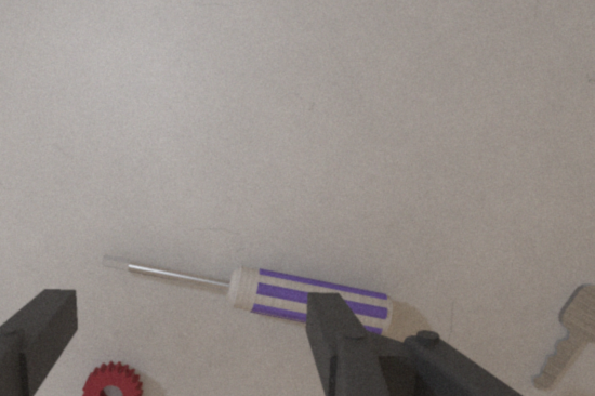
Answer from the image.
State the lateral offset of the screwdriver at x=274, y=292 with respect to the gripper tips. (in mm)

26 to the right

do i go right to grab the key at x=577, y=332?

yes

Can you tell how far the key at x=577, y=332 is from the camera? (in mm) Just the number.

255

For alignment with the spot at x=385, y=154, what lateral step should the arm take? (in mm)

69 to the right

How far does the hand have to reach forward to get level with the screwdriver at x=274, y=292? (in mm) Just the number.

67

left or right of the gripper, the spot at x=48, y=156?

left

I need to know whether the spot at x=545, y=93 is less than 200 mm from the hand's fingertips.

yes

